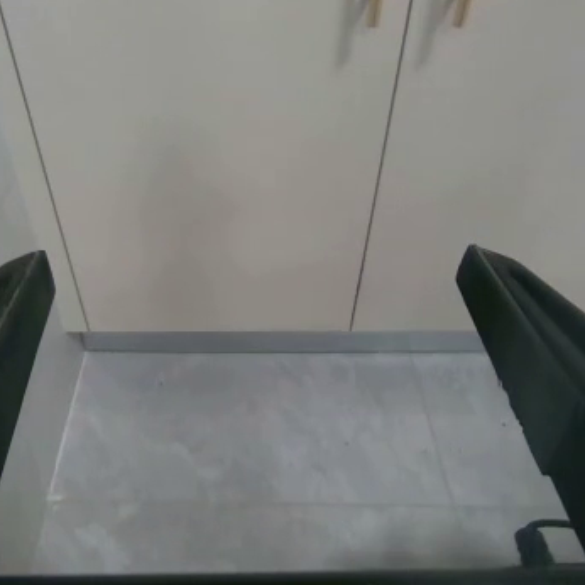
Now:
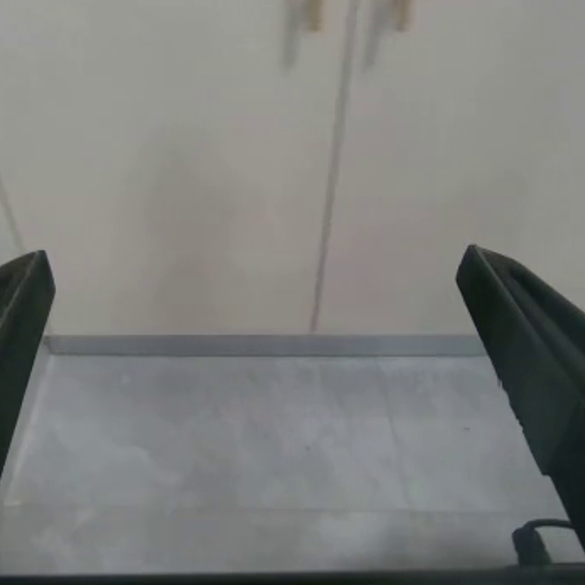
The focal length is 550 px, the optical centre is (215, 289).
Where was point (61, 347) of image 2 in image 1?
[95, 344]
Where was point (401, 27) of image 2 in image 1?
[459, 24]
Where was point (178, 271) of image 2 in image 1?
[220, 267]
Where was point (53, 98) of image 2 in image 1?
[106, 95]
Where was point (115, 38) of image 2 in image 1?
[172, 35]
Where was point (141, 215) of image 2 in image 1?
[186, 212]
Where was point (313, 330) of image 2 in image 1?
[351, 327]
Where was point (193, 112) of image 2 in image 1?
[245, 109]
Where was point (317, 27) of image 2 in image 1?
[374, 24]
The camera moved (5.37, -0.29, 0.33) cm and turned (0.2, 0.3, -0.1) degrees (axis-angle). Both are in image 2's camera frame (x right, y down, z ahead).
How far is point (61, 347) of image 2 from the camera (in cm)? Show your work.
Match in image 1: (95, 344)
Lens distortion: small
Without the rotation = (95, 344) rotated by (-0.2, -0.3, 0.1) degrees = (92, 346)
Disparity in x = 92 - 61 = 31 px
Pixels from centre = 92 - 215 = -123 px
Depth = (focal length · move right - pixels from centre · move ahead) / disparity = (550 · 5.37 - (-123) · 0.33) / 31 = (2953.5 - (-40.59)) / 31 = 2994.09 / 31 = 96.6 cm
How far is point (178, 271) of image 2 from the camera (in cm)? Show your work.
Match in image 1: (220, 267)
Lens distortion: small
Without the rotation = (220, 267) rotated by (-0.2, -0.3, 0.1) degrees = (217, 269)
Disparity in x = 217 - 178 = 39 px
Pixels from centre = 217 - 215 = 2 px
Depth = (focal length · move right - pixels from centre · move ahead) / disparity = (550 · 5.37 - 2 · 0.33) / 39 = (2953.5 - 0.66) / 39 = 2952.84 / 39 = 75.7 cm
